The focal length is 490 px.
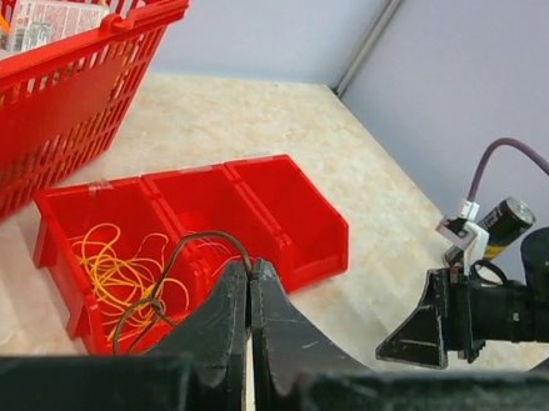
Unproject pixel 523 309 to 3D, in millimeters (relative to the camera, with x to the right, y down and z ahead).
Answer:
(241, 101, 484)

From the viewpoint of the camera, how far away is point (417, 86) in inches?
41.09

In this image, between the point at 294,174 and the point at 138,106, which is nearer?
the point at 294,174

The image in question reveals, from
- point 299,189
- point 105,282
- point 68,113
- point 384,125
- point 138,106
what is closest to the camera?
point 68,113

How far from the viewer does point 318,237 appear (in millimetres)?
681

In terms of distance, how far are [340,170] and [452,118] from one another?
0.27 m

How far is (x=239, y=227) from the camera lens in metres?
0.61

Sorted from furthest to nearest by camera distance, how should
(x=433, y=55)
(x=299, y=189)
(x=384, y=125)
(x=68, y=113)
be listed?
(x=384, y=125)
(x=433, y=55)
(x=299, y=189)
(x=68, y=113)

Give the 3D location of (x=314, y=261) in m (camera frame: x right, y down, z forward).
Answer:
(0.055, 0.078, 0.682)

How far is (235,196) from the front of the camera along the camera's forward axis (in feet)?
2.01

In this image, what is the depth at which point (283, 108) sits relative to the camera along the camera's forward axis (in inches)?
38.26

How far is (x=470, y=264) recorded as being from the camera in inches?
20.61

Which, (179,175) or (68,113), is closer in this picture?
(68,113)

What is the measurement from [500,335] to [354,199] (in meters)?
0.39

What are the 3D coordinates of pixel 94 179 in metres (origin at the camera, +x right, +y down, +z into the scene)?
(-0.231, -0.034, 0.615)

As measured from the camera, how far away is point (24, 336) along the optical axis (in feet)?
1.44

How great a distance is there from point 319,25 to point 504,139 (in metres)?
0.42

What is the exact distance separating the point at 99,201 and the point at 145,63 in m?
0.17

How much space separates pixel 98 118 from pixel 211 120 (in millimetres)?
303

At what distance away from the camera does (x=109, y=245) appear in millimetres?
525

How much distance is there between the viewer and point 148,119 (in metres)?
0.76

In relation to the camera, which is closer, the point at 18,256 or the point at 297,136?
the point at 18,256

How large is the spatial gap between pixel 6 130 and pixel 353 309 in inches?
18.46
